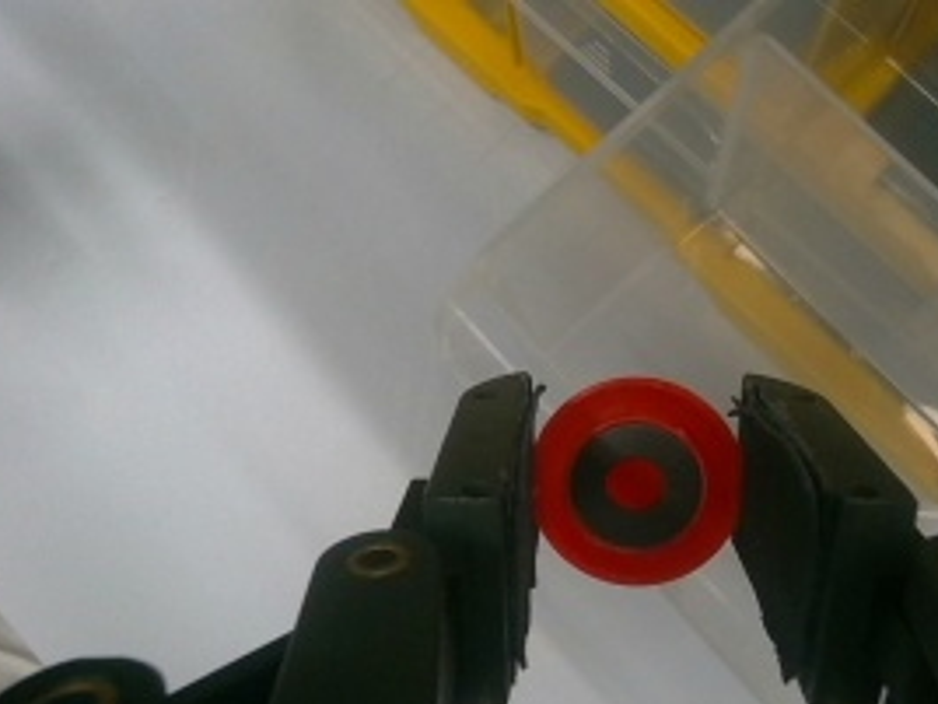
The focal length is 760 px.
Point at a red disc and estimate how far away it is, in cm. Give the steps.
Position in the image: (635, 401)
Endpoints: (638, 380), (638, 583)
Apparent size = 583 − 380 = 203 px
True size ≈ 2.5 cm
Distance = focal length × true size / apparent size = 760 × 2.5 / 203 = 9.4 cm
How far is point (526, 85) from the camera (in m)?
0.318
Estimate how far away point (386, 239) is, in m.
0.335
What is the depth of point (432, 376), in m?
0.324
